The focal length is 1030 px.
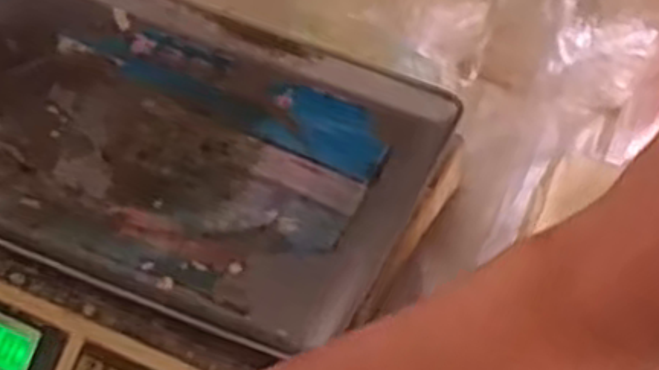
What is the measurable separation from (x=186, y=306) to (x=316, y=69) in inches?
7.93

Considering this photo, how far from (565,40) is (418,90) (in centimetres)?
14.0

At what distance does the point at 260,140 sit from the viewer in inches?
25.28

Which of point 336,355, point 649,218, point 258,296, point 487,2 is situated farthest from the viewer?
point 487,2

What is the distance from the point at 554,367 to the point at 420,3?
0.49m

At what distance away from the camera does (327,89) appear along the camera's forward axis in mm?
674

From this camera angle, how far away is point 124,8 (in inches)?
28.16

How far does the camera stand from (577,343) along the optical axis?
0.918ft

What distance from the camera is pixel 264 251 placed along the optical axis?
1.897 feet

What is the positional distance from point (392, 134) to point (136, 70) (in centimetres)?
17.3

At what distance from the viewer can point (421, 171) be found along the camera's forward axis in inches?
24.16

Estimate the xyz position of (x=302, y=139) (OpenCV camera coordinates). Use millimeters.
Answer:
(-16, -28, 643)

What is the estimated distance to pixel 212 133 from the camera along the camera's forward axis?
643 mm

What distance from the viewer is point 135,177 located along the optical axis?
613 millimetres

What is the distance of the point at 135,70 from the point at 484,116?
0.26 meters

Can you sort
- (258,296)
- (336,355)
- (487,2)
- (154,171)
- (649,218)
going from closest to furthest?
(649,218) → (336,355) → (258,296) → (154,171) → (487,2)

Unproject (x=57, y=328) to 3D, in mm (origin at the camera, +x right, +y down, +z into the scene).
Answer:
(-146, 78, 562)

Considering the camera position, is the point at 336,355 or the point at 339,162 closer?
the point at 336,355

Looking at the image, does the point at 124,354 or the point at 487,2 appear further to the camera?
the point at 487,2

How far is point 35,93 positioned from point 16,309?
0.14 metres

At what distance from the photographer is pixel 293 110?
2.159ft

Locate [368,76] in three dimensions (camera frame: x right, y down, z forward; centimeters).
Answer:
(2.6, -7.0, 66.7)

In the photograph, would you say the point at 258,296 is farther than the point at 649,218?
Yes
